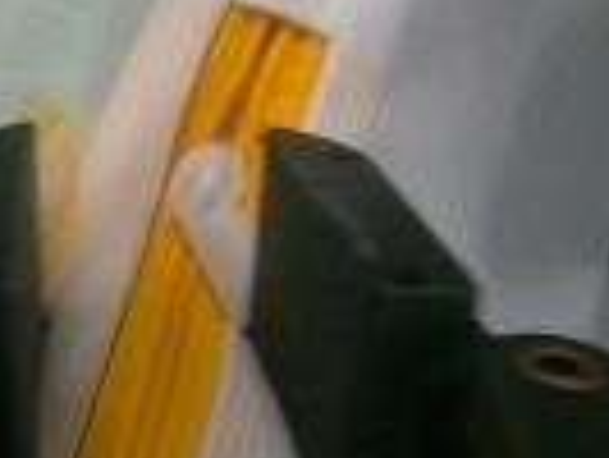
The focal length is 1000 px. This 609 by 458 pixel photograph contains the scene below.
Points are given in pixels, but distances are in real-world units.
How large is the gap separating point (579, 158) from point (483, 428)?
0.064 m

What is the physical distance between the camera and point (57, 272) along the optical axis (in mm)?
105

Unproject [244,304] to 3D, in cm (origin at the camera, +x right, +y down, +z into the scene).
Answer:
(-0.7, 0.8, 10.8)

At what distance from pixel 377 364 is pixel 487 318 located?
0.156 ft

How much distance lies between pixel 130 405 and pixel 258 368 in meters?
0.014

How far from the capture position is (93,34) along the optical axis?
0.390 feet

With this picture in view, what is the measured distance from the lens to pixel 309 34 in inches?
4.74

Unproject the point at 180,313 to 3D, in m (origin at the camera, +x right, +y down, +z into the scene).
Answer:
(-0.013, 0.009, 0.106)

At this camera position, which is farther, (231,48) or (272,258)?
(231,48)

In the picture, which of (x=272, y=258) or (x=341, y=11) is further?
(x=341, y=11)

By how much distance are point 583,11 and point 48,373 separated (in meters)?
0.080

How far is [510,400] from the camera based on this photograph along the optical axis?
2.77 inches

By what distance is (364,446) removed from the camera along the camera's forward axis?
0.076 meters

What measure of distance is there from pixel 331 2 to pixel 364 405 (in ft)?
0.204

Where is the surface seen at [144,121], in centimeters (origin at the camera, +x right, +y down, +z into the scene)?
(-1.9, -1.2, 11.4)

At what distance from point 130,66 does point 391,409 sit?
59 mm

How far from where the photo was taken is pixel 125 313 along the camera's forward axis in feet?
0.344

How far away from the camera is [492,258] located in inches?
4.79

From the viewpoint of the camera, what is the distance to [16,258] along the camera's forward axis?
0.244 feet

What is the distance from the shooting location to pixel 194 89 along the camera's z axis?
116 millimetres
